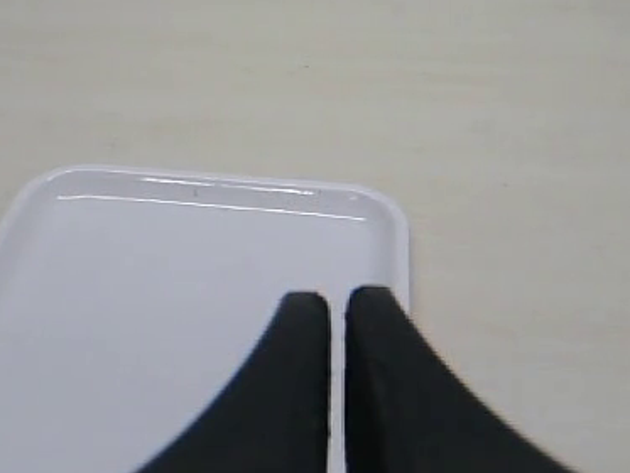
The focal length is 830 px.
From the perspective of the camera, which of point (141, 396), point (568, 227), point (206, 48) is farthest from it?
point (206, 48)

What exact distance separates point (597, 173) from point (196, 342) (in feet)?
0.77

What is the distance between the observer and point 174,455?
0.08 metres

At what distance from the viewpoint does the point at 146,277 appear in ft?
1.22

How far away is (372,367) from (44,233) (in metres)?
0.33

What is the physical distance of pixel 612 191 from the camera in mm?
432

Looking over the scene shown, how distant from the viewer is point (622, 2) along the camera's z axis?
2.023 ft

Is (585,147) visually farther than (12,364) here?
Yes

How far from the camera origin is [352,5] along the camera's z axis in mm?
605

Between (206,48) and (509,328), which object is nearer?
(509,328)

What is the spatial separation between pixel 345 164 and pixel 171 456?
1.222 feet

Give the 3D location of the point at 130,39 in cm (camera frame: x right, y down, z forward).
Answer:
(-12.4, -13.3, 55.2)

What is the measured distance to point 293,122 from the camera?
0.47 meters

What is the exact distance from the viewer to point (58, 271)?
0.38 m

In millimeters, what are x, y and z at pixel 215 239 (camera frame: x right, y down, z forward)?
(-47, 1, 393)

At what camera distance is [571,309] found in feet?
1.20

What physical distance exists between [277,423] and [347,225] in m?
0.32

